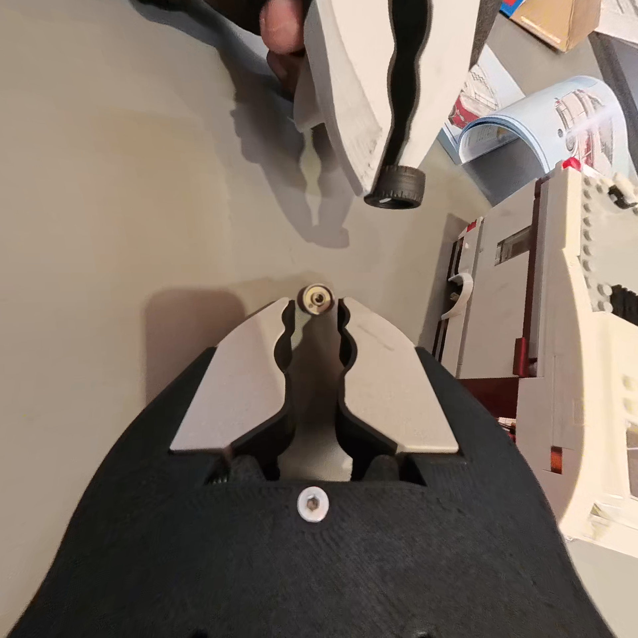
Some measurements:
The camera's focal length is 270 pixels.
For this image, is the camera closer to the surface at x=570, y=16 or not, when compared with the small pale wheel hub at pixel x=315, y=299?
No.
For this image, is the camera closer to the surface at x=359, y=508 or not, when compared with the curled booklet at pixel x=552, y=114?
Yes.
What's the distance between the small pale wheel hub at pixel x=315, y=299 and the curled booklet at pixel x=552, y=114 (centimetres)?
approx 21.9 cm
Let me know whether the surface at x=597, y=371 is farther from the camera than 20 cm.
No.
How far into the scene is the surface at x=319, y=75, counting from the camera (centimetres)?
The camera is 8.9 cm from the surface at x=319, y=75.
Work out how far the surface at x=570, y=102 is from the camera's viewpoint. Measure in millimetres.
It's roughly 197 mm from the lens.
